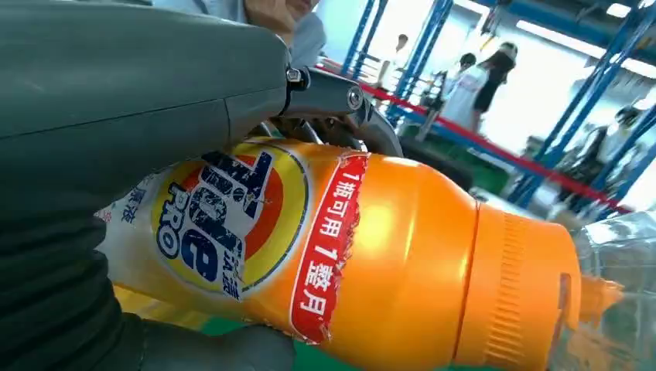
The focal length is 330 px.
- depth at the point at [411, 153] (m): 0.870
